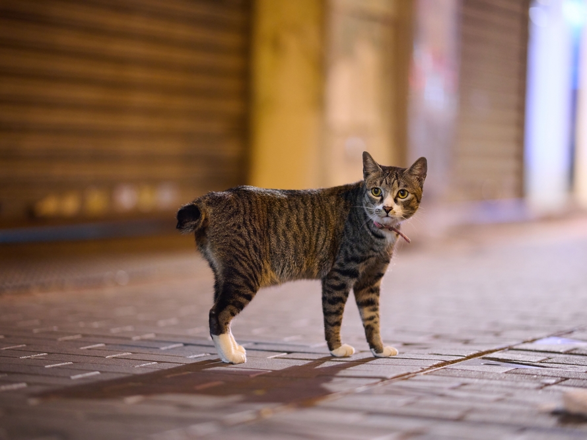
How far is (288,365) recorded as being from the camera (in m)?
3.95

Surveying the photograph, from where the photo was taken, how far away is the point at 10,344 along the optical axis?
4389 mm

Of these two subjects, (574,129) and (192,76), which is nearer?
(192,76)

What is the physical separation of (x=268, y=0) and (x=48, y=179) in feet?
12.7

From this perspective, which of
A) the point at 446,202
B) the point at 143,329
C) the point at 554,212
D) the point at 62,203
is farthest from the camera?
the point at 554,212

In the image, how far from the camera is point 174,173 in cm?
953

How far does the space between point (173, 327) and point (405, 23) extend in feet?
24.3

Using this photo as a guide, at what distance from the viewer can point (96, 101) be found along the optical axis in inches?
340

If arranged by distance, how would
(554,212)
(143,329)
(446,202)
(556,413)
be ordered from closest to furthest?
(556,413)
(143,329)
(446,202)
(554,212)

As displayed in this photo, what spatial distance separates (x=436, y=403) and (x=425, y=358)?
96 cm

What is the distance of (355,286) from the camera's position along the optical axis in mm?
4434

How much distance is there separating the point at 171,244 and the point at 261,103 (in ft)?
7.32

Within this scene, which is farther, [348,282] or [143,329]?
[143,329]

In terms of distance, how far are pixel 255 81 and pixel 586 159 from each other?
11.7 meters

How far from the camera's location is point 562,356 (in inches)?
167

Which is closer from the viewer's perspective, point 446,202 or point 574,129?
point 446,202

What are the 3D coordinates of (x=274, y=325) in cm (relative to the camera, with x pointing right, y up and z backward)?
(-13, -74, -535)

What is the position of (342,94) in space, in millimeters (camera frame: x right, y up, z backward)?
(674, 1740, -10594)

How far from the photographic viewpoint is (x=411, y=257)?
1012 centimetres

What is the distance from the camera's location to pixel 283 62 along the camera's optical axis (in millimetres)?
10241

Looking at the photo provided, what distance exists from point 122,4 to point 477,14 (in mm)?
7789

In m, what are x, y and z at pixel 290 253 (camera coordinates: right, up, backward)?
(-0.02, -0.19, -4.25)

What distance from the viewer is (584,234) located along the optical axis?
45.2 feet
